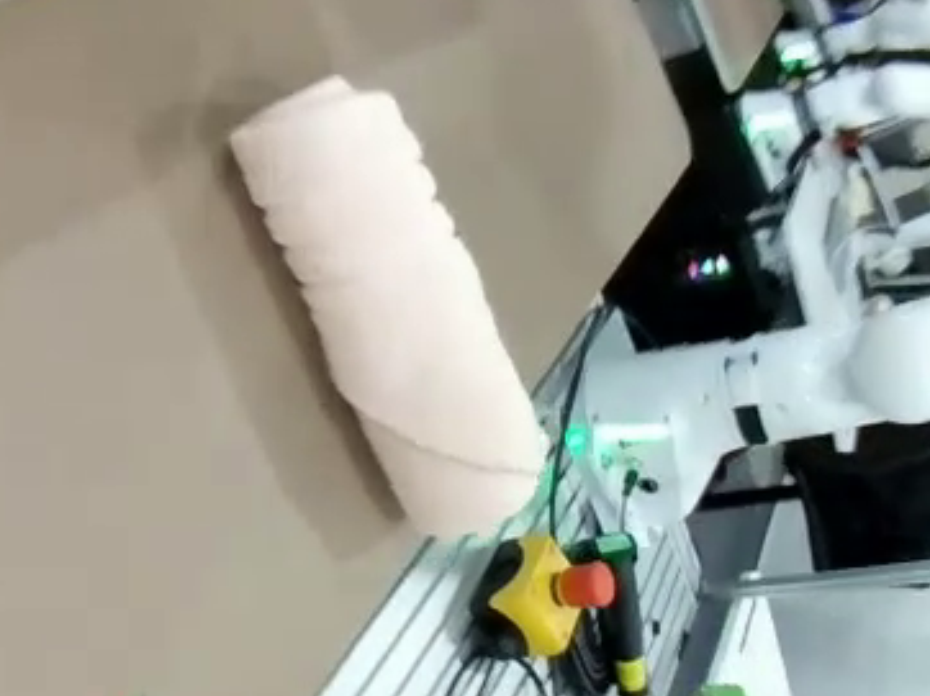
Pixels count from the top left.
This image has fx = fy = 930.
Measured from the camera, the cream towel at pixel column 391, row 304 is 39.2 cm away.
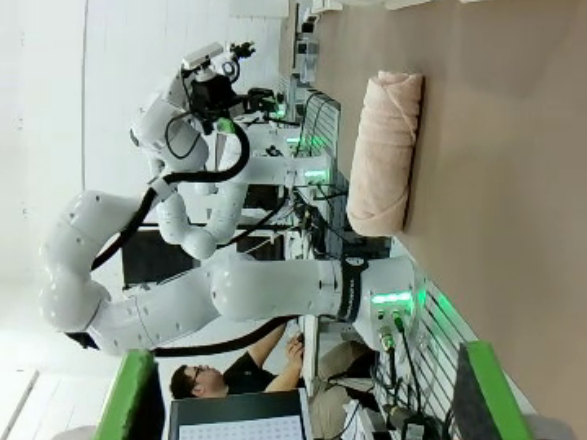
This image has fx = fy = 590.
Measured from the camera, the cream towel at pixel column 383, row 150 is 73.6 cm away.
